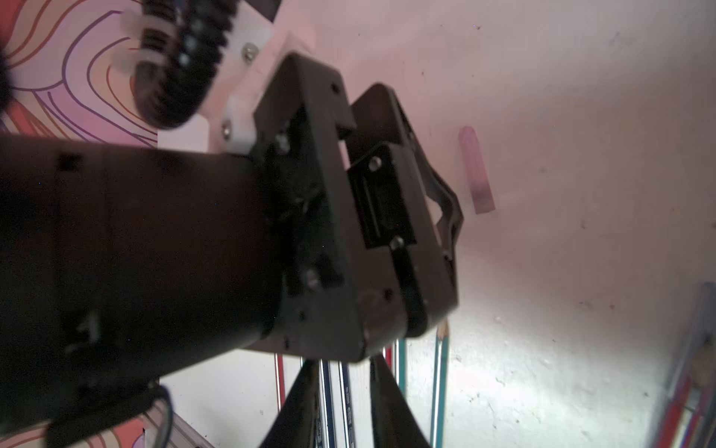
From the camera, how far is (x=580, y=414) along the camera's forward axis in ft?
0.401

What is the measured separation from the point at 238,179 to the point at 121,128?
580 millimetres

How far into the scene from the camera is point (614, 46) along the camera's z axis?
12.1 cm

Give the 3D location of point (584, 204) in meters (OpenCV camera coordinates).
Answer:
(0.118, -0.009, 0.124)

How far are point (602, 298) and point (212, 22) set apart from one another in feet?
0.590

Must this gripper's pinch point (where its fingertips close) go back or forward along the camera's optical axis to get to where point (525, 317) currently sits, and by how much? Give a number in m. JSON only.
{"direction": "forward", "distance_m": 0.041}

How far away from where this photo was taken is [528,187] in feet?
0.452

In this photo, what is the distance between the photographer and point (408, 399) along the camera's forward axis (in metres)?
0.070

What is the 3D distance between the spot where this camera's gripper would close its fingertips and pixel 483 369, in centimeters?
9.9

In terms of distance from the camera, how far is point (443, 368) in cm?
15.9

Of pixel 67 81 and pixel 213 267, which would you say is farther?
pixel 67 81

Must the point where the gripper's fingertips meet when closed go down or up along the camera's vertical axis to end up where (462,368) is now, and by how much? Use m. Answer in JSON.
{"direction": "down", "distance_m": 0.032}

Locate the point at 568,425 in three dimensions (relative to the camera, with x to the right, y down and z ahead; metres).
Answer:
(0.111, 0.094, 0.125)

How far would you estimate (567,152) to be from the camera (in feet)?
0.423

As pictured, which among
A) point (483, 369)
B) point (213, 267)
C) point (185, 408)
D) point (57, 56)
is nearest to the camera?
point (213, 267)

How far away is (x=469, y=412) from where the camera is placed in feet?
0.493

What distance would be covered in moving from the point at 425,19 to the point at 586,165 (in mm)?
134

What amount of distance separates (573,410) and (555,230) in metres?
0.083

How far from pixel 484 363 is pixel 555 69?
156mm

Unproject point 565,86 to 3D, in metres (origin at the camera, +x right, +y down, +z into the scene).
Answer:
(0.114, -0.067, 0.131)

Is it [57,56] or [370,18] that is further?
[57,56]

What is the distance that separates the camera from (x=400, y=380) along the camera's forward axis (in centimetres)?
7.7

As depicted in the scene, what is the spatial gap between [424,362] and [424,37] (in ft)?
0.682

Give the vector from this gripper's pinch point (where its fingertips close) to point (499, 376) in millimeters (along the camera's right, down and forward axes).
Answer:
(86, 30, 47)

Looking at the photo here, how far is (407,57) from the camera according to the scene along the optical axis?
182 millimetres

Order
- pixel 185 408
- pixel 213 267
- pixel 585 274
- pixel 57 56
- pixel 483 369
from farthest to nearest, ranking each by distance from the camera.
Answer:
1. pixel 57 56
2. pixel 185 408
3. pixel 483 369
4. pixel 585 274
5. pixel 213 267
